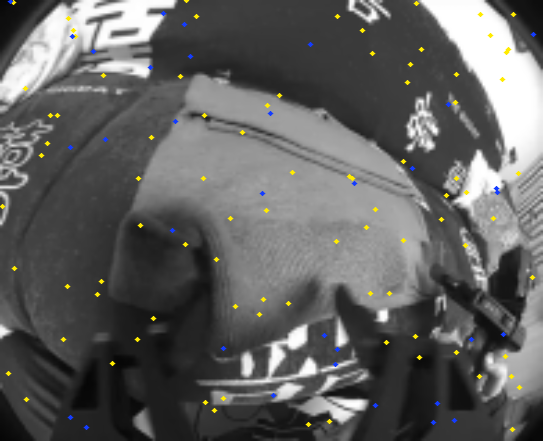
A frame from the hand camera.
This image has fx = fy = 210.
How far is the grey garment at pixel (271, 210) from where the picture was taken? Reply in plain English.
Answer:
Around 0.178 meters.
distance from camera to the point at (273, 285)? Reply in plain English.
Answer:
0.128 meters.
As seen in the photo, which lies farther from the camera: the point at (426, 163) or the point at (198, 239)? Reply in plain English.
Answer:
I think the point at (426, 163).
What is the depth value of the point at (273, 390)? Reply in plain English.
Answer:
The camera is 0.145 meters from the point at (273, 390).
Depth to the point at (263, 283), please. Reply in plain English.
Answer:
I'd estimate 0.126 meters.
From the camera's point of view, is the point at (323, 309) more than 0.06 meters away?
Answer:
Yes.
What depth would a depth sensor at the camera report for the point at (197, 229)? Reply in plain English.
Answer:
0.139 meters from the camera.
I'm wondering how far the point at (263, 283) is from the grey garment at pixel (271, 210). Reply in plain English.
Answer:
It comes to 0.072 meters.
